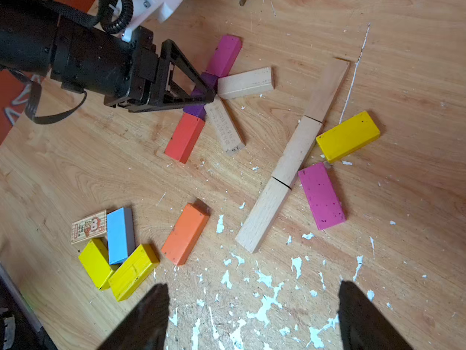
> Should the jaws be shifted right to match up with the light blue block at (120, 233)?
No.
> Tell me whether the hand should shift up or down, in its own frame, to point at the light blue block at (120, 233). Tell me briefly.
The gripper should go down.
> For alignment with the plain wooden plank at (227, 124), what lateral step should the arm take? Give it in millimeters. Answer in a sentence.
To line the gripper up with the plain wooden plank at (227, 124), it needs to move 37 mm left.
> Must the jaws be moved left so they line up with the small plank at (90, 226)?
Yes.
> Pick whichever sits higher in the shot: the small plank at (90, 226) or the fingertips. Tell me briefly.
In the shot, the small plank at (90, 226) appears higher than the fingertips.
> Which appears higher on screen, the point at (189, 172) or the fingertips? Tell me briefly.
The point at (189, 172) is higher in the image.
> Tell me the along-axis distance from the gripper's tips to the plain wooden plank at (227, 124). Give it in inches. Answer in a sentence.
Along the gripper's pointing direction, the plain wooden plank at (227, 124) lies ahead of the fingertips by 9.5 in.
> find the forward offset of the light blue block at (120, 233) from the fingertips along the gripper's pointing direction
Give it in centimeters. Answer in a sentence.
For the fingertips to be even with the light blue block at (120, 233), the arm must advance 18.1 cm.
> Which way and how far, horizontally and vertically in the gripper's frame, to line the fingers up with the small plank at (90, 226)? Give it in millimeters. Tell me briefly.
Go 227 mm left and 148 mm down.
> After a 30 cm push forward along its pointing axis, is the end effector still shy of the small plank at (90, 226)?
No.
